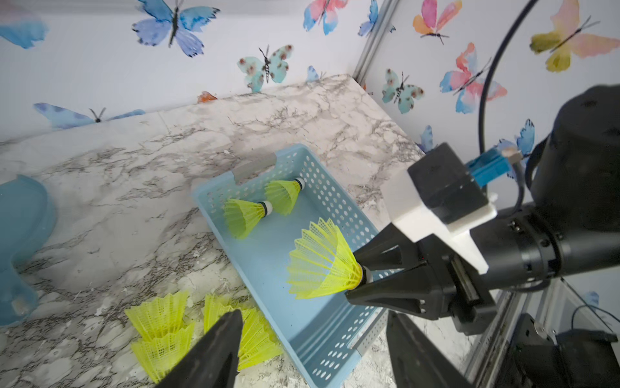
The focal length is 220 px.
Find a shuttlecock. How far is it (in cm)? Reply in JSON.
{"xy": [281, 190], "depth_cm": 39.6}
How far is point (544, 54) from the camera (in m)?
0.455
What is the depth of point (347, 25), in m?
0.608
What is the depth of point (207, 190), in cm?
31.2
